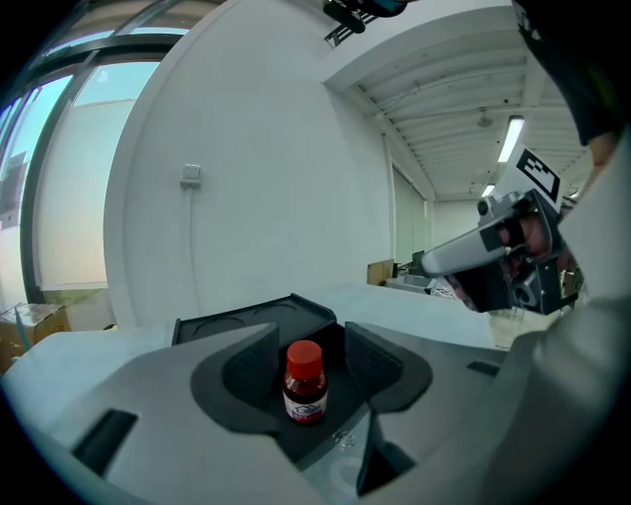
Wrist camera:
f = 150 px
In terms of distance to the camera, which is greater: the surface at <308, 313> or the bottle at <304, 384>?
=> I think the surface at <308, 313>.
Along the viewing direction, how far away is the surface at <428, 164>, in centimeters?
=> Around 250.1 cm.
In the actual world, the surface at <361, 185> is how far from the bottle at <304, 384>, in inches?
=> I get 55.4 in.
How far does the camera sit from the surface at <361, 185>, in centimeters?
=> That's 124.9 cm.
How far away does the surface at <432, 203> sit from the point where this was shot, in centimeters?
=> Roughly 409.9 cm from the viewpoint.
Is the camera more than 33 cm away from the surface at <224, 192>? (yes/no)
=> yes
